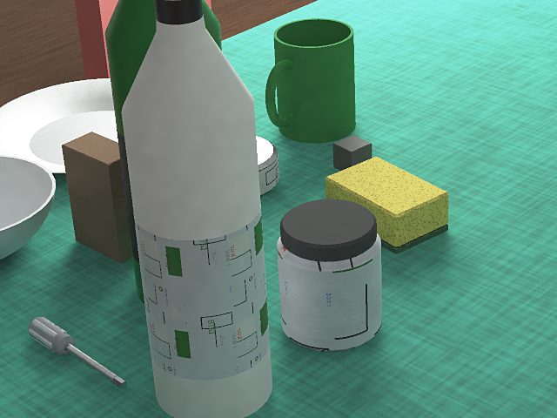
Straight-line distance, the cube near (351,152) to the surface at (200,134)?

0.44 meters

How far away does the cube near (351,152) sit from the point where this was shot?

1.22 meters

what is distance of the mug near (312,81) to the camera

1.26 meters

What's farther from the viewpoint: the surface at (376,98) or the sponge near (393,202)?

the surface at (376,98)

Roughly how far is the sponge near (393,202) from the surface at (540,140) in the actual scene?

0.25 meters

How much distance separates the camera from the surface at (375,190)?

1.12 meters

